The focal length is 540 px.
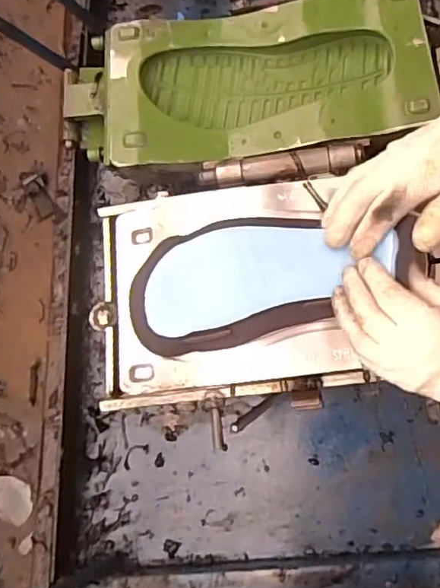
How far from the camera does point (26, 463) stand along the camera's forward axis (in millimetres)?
747

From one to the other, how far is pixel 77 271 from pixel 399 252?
16.67 inches

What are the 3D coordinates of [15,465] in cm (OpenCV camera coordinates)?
(-24.1, 19.6, 75.4)

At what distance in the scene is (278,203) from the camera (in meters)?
0.49

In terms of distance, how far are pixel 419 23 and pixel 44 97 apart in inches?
21.00

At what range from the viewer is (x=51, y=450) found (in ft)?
2.31

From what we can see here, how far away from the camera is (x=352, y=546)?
60.0cm

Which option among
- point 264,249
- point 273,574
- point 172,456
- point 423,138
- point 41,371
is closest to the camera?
point 423,138

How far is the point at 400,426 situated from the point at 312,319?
21.4cm

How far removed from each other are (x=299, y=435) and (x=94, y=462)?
23.6 centimetres

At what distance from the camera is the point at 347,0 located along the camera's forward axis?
0.52 meters

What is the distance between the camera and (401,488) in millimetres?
593

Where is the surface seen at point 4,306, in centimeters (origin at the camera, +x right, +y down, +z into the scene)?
(-27.7, 0.7, 77.5)

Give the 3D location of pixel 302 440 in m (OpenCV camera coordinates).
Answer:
(0.095, 0.154, 0.626)

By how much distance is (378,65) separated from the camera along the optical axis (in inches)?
20.91

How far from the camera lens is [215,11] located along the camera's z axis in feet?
2.44

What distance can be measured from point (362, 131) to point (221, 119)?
15.4 centimetres

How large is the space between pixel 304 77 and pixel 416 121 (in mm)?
141

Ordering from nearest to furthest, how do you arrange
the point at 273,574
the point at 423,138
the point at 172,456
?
1. the point at 423,138
2. the point at 273,574
3. the point at 172,456

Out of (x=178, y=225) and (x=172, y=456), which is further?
(x=172, y=456)

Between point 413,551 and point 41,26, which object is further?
point 41,26

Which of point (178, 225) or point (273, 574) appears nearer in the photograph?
point (178, 225)

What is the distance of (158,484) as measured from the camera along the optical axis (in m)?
0.66
